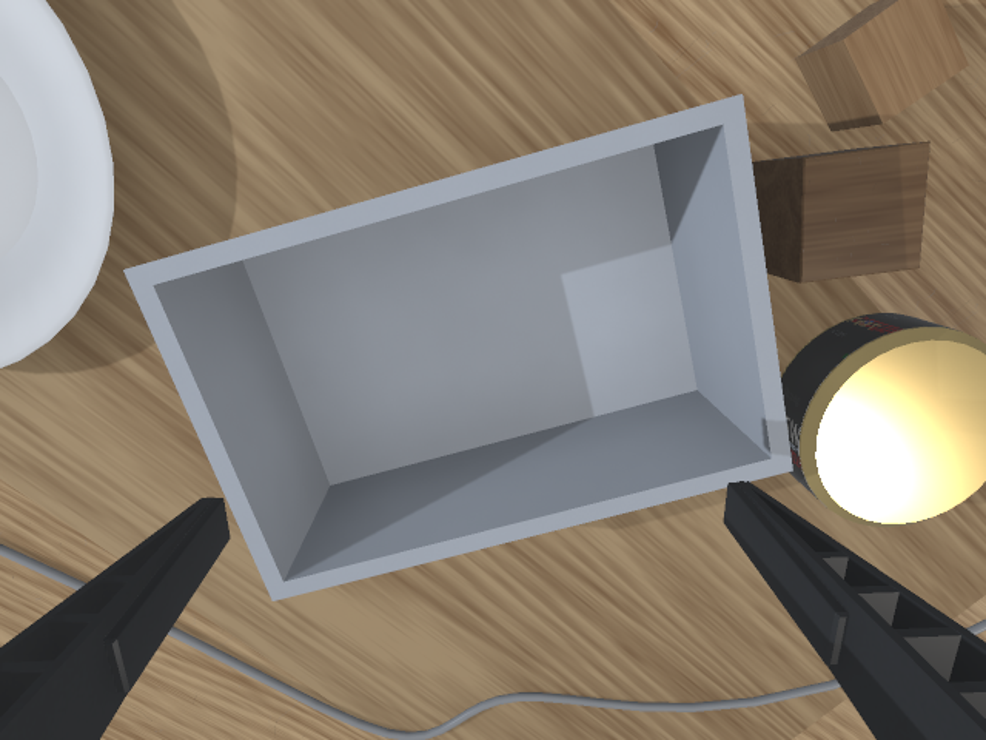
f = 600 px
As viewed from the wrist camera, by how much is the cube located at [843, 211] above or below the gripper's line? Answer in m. Looks like 0.053 metres up.
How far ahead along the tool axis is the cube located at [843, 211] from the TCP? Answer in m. 0.095 metres or so.
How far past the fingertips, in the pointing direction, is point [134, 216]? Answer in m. Point [134, 216]: 0.139 metres.
